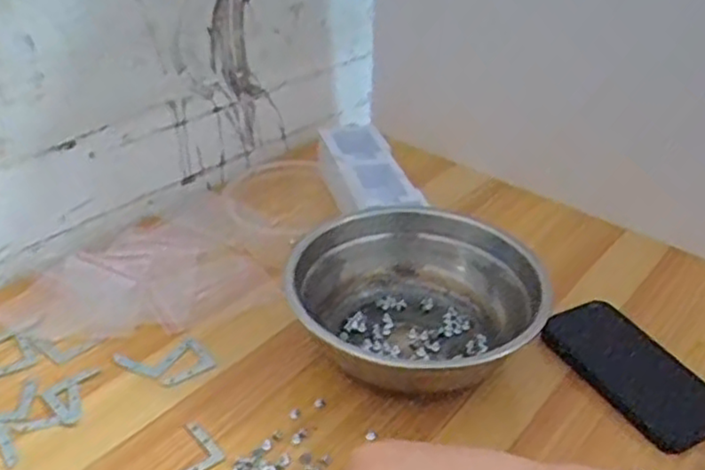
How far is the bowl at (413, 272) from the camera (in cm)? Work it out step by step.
Edge pixels: (284, 293), (554, 294)
Physical span ≈ 20.0 cm
Span in the image = √((554 − 284)² + (294 − 293)²) = 270 px
Focal length ≈ 700 px
Depth = focal length × physical span / span in the image = 700 × 20.0 / 270 = 51.9 cm
